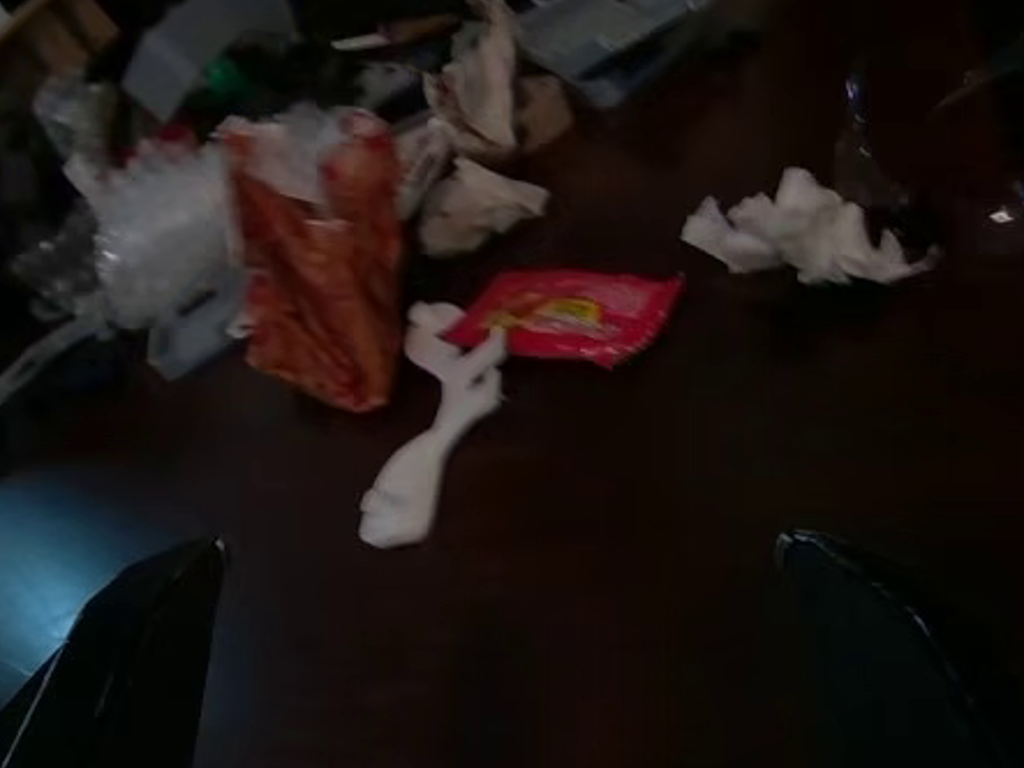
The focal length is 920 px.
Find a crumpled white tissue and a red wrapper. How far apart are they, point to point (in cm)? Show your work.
Crumpled white tissue: pixel (803, 232), depth ≈ 23.3 cm
Red wrapper: pixel (572, 311), depth ≈ 28.5 cm
Difference across the image ≈ 5.3 cm
Depth difference = 28.5 − 23.3 = 5.2 cm
Distance = √(difference across the image² + depth difference²) = √(5.3² + 5.2²) = 7.4 cm
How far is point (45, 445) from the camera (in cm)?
43.0
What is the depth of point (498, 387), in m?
0.277
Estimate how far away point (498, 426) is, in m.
0.269
